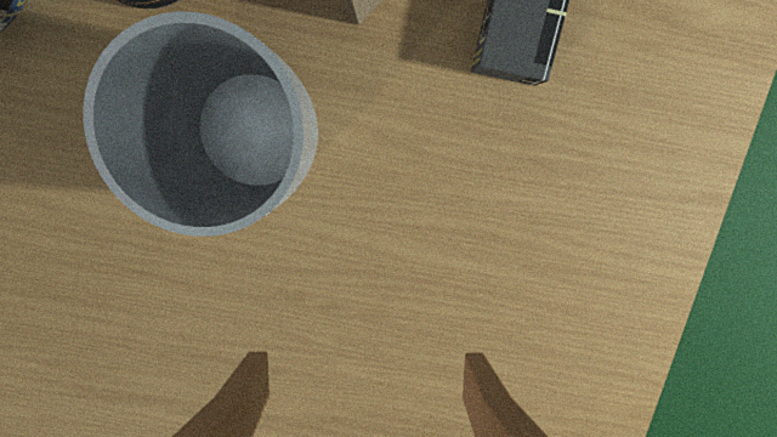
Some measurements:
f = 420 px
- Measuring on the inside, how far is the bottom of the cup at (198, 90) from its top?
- around 78 mm
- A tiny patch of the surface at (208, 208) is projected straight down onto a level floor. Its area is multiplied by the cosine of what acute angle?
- around 86 deg
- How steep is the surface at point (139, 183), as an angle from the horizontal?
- around 89 deg
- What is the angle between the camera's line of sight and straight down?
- around 11 deg
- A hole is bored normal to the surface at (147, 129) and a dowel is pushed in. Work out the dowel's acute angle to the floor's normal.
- around 85 deg
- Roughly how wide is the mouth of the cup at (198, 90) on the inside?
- around 81 mm
